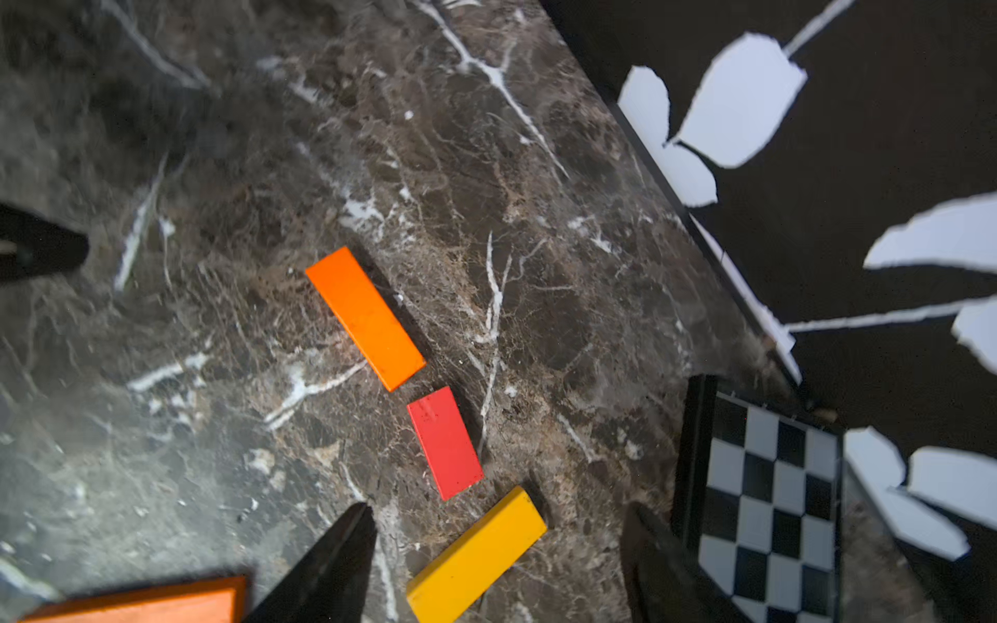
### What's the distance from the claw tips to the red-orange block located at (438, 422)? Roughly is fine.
14 cm

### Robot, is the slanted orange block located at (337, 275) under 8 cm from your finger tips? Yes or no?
No

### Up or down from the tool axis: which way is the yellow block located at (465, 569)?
Down

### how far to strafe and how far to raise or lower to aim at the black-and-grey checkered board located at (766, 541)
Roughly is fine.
Right by 21 cm and down by 17 cm

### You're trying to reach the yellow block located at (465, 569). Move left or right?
Left

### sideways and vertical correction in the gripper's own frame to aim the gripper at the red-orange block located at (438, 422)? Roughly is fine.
Left by 4 cm and down by 7 cm

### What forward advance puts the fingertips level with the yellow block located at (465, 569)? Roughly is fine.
7 cm

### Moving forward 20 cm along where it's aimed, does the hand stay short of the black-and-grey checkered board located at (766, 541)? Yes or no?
No

